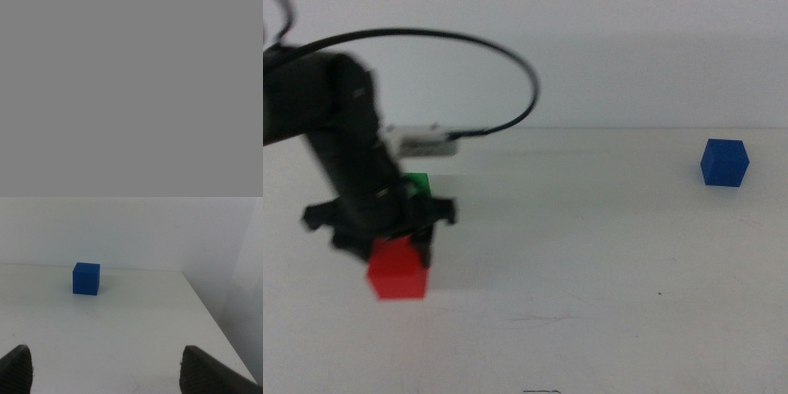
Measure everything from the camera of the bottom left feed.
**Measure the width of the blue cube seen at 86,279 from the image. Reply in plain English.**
I'd say 2 in.

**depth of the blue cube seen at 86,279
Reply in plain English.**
Roughly 19 in from the viewpoint.

